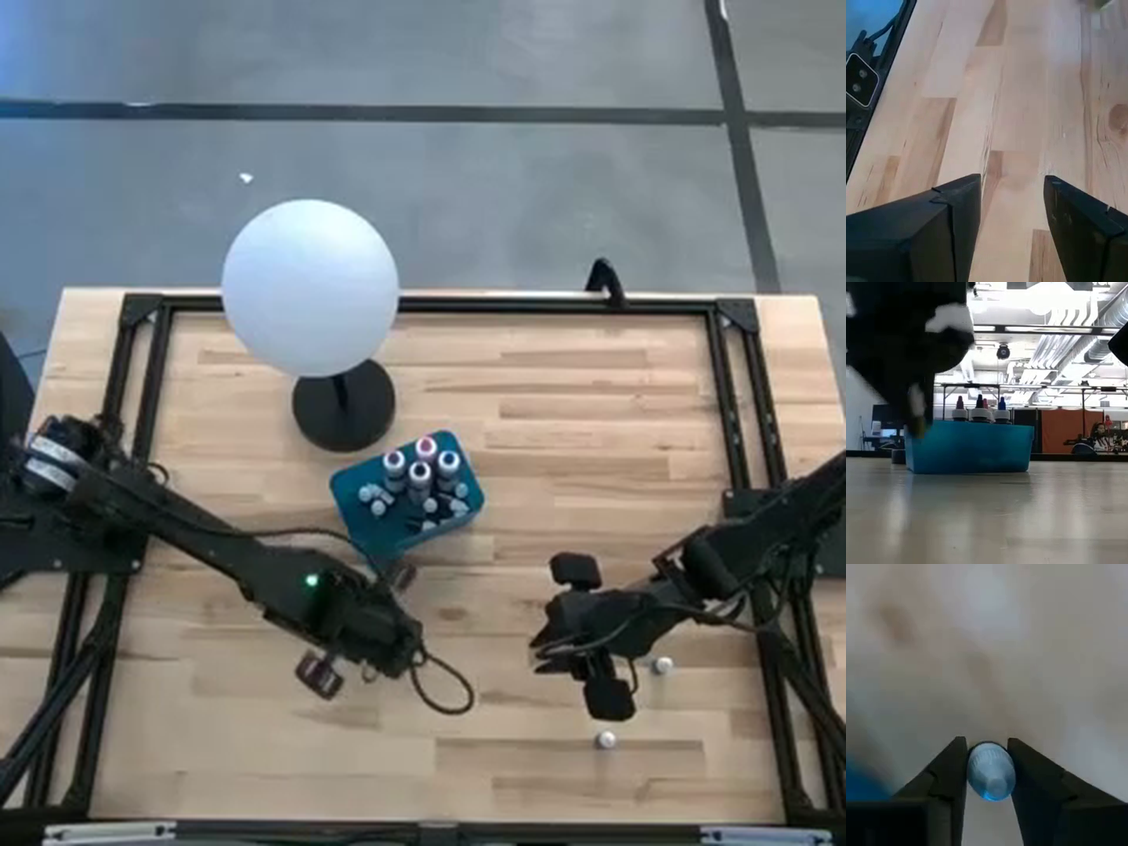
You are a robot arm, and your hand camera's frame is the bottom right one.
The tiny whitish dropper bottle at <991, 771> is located 2.7 cm from the end effector's fingertips.
